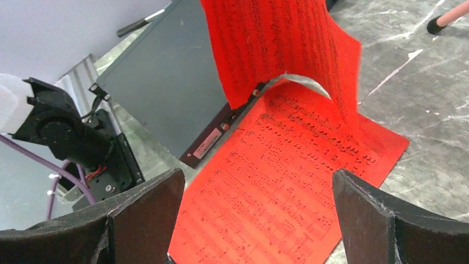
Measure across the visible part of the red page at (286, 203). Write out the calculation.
Actual span ~ 20.6 cm
Edge pixels: (216, 152), (337, 241)
Apparent span = sqrt((337 - 216)**2 + (241 - 152)**2) = 150 px
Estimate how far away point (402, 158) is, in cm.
32.9
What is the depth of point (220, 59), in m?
0.32
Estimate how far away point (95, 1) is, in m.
0.58
